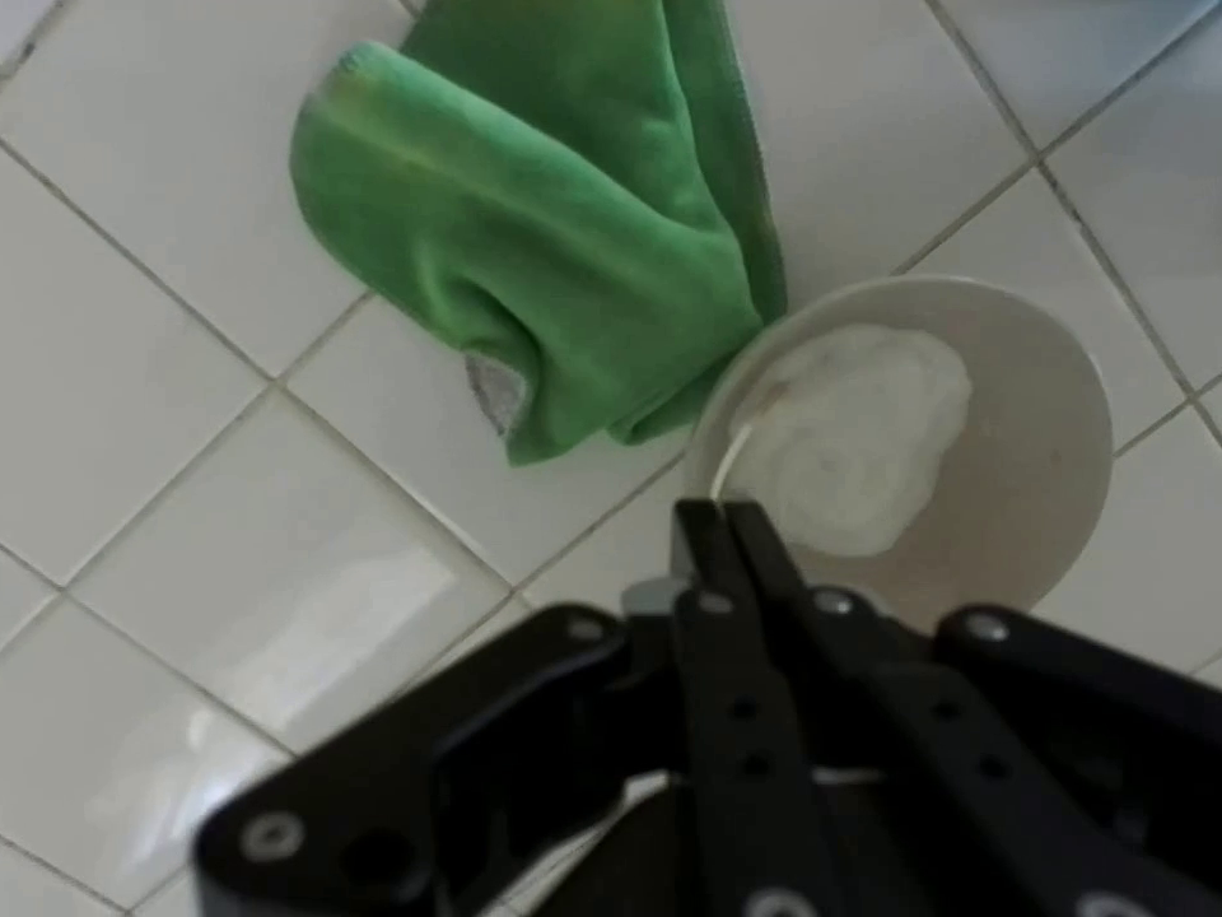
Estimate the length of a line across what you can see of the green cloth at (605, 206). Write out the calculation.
Real size: about 13.0 cm
Edge pixels: (338, 260), (763, 175)
Apparent size = sqrt((763 - 338)^2 + (260 - 175)^2) = 433 px
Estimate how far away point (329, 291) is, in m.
0.29
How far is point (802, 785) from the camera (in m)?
0.09
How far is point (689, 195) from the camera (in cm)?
27.2
